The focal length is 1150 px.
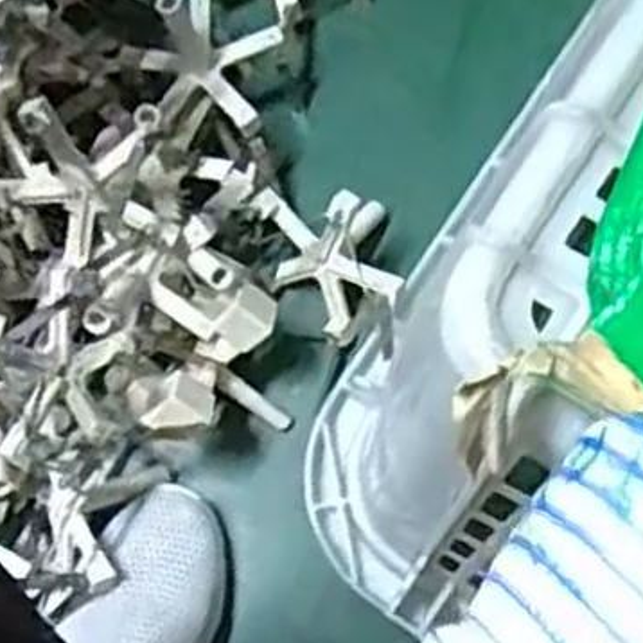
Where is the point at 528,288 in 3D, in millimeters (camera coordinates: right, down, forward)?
(63, -10, 345)

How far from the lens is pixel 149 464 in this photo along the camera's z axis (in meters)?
0.74

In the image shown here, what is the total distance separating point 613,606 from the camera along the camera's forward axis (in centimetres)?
20.2

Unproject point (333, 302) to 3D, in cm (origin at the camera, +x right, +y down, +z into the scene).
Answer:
(0.8, -1.2, 73.6)

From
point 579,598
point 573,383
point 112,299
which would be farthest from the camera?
point 112,299

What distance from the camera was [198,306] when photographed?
2.323 feet

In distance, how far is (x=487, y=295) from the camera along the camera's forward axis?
34.3 centimetres

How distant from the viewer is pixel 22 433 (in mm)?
646

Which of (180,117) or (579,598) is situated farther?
(180,117)

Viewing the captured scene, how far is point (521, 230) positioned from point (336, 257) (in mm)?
363

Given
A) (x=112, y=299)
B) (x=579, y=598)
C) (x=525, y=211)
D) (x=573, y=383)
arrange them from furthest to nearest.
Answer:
1. (x=112, y=299)
2. (x=525, y=211)
3. (x=573, y=383)
4. (x=579, y=598)

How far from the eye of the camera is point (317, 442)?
724mm

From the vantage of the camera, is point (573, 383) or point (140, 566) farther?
point (140, 566)

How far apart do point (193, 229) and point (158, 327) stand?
3.14 inches

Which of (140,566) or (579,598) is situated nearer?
(579,598)

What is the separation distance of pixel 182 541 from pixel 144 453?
79mm

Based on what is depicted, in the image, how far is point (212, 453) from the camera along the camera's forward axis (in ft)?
2.42

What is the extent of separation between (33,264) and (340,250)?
0.611 feet

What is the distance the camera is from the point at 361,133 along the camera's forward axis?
79.3cm

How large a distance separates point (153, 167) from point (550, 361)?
443 mm

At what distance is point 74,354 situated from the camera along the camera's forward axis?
0.66 metres

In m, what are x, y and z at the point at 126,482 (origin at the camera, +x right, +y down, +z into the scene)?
(-0.121, 0.100, 0.713)

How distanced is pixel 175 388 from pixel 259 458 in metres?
0.10
